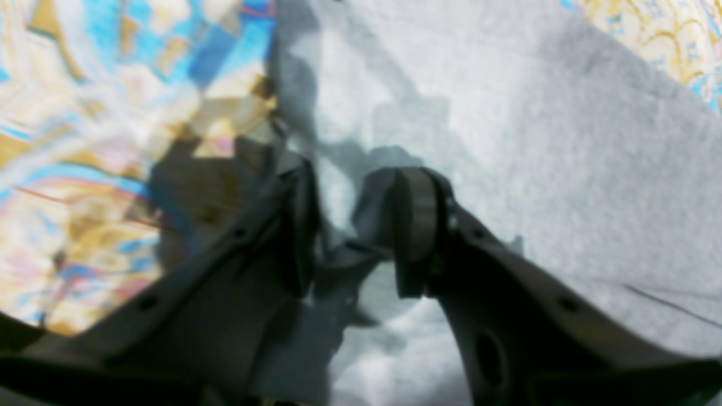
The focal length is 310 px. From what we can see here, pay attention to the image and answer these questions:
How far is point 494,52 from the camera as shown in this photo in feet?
0.375

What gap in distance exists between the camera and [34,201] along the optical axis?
0.333 feet

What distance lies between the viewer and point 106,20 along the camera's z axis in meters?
0.095

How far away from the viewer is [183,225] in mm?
109

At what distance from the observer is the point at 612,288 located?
14.3 cm

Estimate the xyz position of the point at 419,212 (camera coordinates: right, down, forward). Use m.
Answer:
(0.015, 0.002, 0.085)

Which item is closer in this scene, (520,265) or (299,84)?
(520,265)

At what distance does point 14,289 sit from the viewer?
0.348 ft

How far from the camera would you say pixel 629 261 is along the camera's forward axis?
0.142 metres

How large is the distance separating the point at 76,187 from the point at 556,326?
0.471ft

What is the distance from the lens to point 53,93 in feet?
0.317

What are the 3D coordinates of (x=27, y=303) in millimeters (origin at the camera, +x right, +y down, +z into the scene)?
(-122, 35, 107)

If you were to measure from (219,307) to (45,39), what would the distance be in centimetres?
10.4

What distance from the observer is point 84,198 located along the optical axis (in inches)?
4.08

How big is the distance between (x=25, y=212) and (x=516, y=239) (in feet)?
0.597

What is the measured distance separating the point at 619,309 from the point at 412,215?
13.3cm

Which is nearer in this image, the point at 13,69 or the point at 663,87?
the point at 13,69

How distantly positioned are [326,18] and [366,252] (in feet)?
0.271

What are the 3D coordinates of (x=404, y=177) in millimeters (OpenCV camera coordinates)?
(11, -9, 93)

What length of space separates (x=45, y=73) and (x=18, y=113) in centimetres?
1.6
